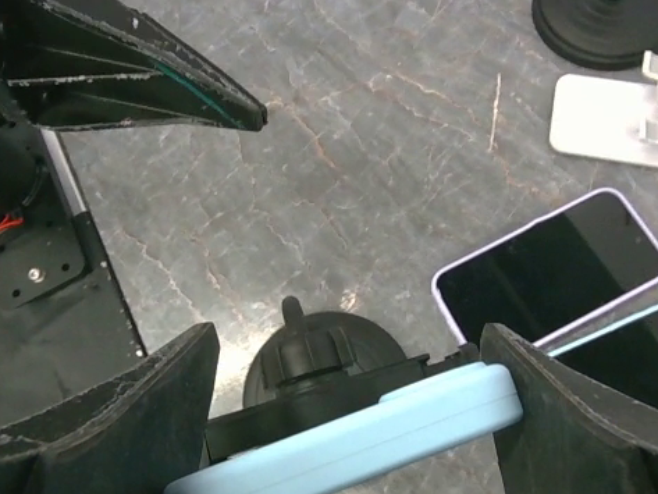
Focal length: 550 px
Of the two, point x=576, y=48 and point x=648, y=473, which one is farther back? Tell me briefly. The farther one is point x=576, y=48.
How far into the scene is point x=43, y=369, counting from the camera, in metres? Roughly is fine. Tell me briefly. Point x=43, y=369 sits about 0.39 m away.
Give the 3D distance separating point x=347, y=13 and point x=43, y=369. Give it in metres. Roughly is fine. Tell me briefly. About 0.36 m.
